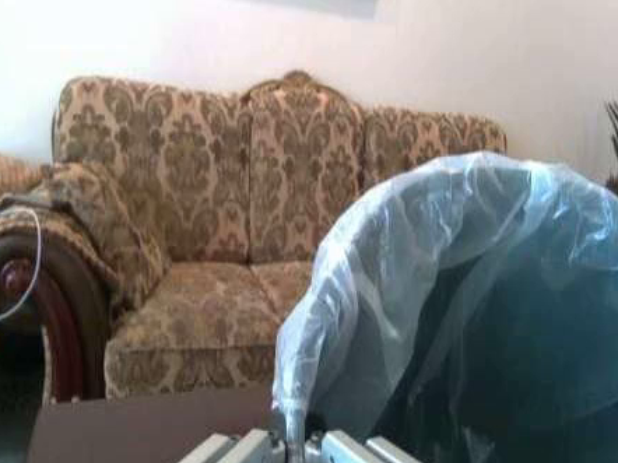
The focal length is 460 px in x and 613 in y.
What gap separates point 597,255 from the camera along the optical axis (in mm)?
246

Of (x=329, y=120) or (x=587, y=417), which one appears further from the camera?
(x=329, y=120)

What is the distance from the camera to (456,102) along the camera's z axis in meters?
2.51

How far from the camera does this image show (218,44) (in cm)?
203.8

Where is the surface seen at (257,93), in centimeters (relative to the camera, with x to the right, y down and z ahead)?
(-22.6, -44.4, 196.7)

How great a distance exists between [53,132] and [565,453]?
6.081 feet

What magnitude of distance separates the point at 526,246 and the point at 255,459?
178 millimetres

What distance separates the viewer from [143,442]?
2.397 feet

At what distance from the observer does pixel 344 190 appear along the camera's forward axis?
201.3cm

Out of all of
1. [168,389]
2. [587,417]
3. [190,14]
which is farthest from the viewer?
[190,14]

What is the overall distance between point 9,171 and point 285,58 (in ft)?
4.01

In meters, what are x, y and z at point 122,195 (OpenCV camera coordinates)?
(-0.621, -0.092, 1.459)

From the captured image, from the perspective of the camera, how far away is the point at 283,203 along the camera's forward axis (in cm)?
190.6

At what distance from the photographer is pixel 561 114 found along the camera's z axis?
276.7 centimetres

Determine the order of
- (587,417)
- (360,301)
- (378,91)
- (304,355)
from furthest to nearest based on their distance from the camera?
(378,91) > (587,417) > (360,301) > (304,355)

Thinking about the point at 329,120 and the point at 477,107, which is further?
the point at 477,107

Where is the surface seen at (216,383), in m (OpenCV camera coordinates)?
(-0.265, 0.321, 1.244)

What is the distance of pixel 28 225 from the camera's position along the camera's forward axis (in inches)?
43.08

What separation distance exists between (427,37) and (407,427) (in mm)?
2351

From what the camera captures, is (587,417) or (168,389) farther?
(168,389)

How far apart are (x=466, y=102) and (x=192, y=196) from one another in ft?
5.11

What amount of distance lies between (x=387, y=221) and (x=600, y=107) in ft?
10.36

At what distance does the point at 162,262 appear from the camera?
5.095ft
